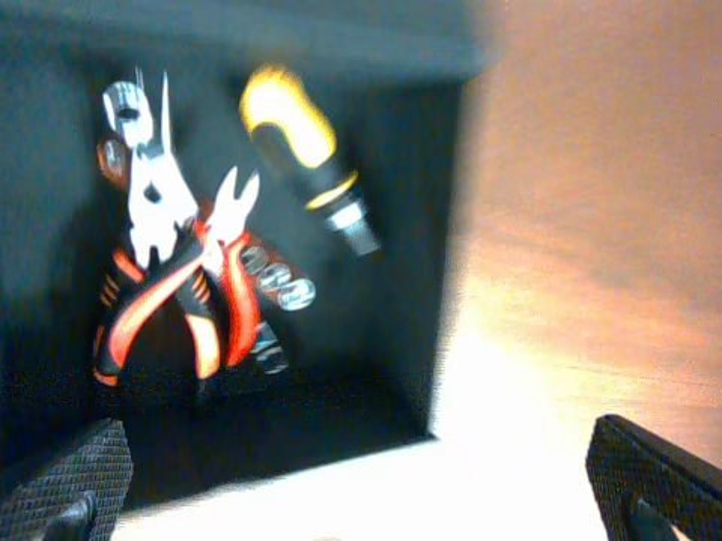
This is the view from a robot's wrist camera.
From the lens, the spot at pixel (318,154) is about 234mm away.
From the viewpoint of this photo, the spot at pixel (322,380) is 302mm away.
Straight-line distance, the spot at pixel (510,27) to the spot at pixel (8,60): 263mm.
